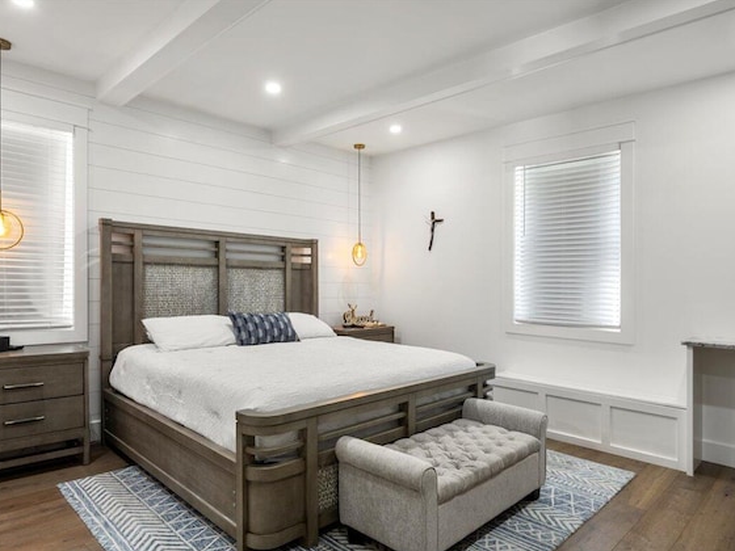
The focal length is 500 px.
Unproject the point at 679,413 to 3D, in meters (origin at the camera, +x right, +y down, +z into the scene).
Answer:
(2.15, 0.96, 3.56)

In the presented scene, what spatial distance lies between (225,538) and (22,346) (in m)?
2.14

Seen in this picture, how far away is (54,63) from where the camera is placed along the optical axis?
3588 mm

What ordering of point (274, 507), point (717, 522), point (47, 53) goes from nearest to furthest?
point (274, 507)
point (717, 522)
point (47, 53)

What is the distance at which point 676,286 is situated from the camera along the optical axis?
3.91m

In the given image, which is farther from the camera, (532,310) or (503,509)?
(532,310)

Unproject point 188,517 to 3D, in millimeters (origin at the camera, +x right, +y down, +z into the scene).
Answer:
(-969, 1309, 2677)

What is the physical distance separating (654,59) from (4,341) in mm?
4760

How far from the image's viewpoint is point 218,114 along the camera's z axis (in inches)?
183

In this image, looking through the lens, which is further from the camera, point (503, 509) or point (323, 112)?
point (323, 112)

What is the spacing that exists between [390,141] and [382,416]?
3438mm

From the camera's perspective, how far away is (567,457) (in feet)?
12.4

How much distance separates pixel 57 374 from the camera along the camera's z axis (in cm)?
327

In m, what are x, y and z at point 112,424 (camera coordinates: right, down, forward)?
(-1.92, 1.12, 3.69)

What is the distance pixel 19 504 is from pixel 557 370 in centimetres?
410

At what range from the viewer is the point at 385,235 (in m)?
6.02

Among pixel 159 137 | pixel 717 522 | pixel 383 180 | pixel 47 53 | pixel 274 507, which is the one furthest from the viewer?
pixel 383 180

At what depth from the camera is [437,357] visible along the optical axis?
3.50 metres

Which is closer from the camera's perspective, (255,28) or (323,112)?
(255,28)

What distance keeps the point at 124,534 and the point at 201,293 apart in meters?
2.26

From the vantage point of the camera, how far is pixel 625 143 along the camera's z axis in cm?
416

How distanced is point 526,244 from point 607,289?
83 cm

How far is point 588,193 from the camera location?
4.41 m
